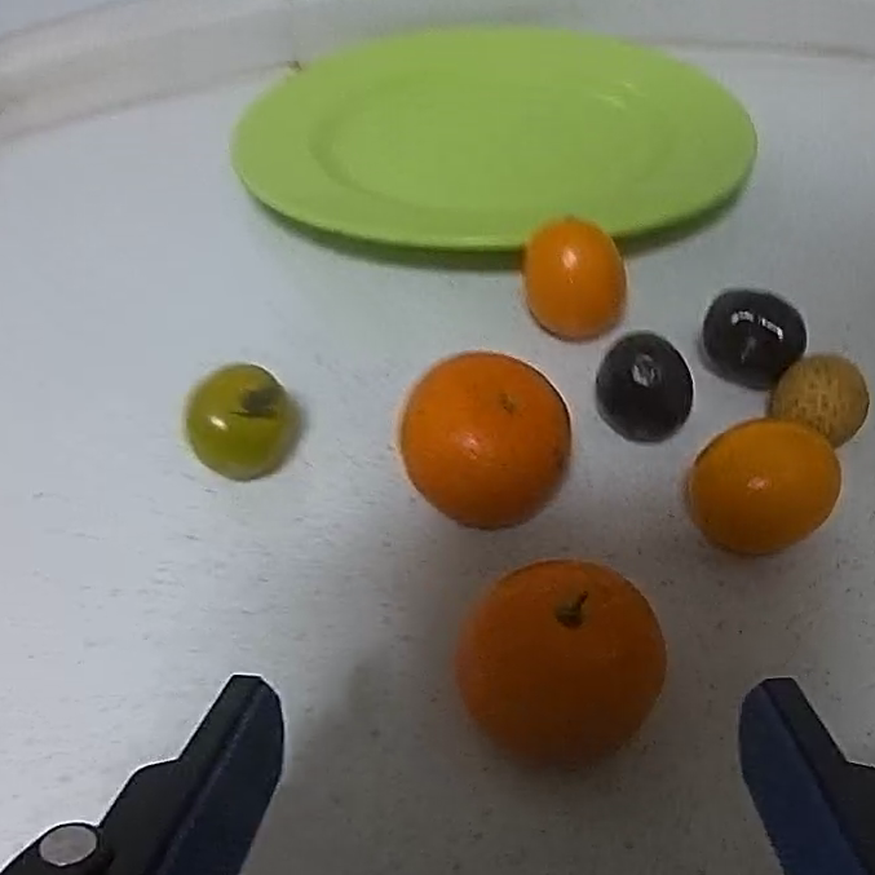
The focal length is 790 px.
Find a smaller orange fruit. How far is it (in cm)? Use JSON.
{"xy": [573, 268], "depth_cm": 21.6}
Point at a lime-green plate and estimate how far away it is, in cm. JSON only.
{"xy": [465, 133], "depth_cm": 31.7}
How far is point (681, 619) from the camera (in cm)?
17.4
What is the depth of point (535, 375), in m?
0.182
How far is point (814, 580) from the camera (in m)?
0.180
